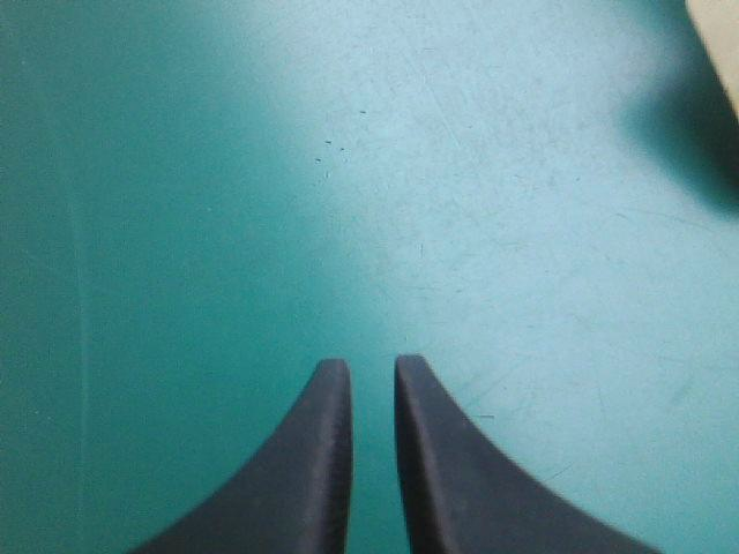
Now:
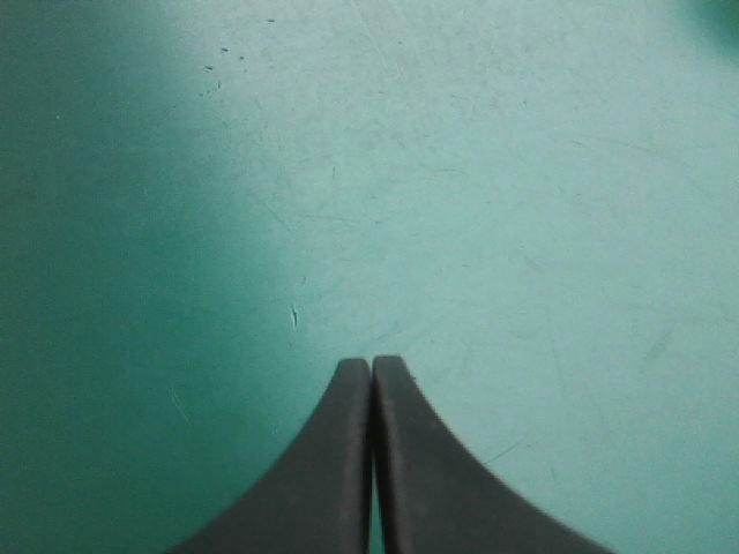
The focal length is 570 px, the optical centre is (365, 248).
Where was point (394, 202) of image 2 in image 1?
[471, 273]
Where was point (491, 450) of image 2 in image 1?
[550, 470]
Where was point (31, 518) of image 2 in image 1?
hidden
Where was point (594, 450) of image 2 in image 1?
[628, 471]
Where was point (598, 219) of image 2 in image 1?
[638, 284]
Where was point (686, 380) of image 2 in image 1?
[702, 417]
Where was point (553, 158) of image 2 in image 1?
[601, 230]
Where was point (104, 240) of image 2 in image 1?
[257, 311]
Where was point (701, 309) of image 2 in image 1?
[718, 360]
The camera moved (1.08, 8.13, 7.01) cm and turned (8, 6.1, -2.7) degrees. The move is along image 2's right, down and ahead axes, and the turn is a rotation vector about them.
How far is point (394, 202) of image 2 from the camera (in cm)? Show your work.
Same point in image 1: (471, 273)
Lens distortion: small
With the camera's turn undone = (471, 273) rotated by (-8, -6.1, 2.7) degrees = (407, 356)
Disparity in y = 356 - 202 = 154 px
Pixels from centre = 356 - 248 = 108 px
Depth = (focal length * move down - pixels from centre * move ahead) / disparity = (570 * 8.13 - 108 * 7.01) / 154 = (4634.1 - 757.08) / 154 = 3877.02 / 154 = 25.2 cm
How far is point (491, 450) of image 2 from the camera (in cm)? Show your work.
Same point in image 1: (550, 470)
Lens distortion: small
With the camera's turn undone = (550, 470) rotated by (-8, -6.1, 2.7) degrees = (482, 567)
Disparity in y = 567 - 450 = 117 px
Pixels from centre = 567 - 248 = 319 px
Depth = (focal length * move down - pixels from centre * move ahead) / disparity = (570 * 8.13 - 319 * 7.01) / 117 = (4634.1 - 2236.19) / 117 = 2397.91 / 117 = 20.5 cm
